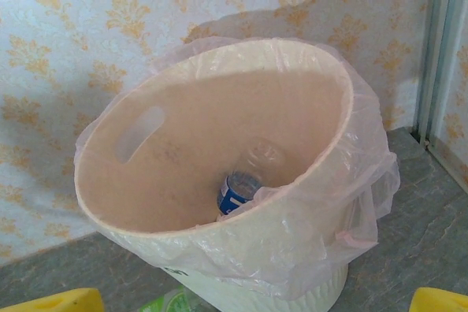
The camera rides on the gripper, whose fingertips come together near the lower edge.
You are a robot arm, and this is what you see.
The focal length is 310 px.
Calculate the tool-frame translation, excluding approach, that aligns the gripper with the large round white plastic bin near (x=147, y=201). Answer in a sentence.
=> In the end effector's frame, pointing the fingers straight at the large round white plastic bin near (x=147, y=201) calls for a shift of 13.2 cm to the left and 10.8 cm down.
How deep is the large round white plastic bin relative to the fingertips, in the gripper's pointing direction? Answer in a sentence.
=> In the gripper's forward direction, the gap from the tips to the large round white plastic bin measures 26.1 cm.
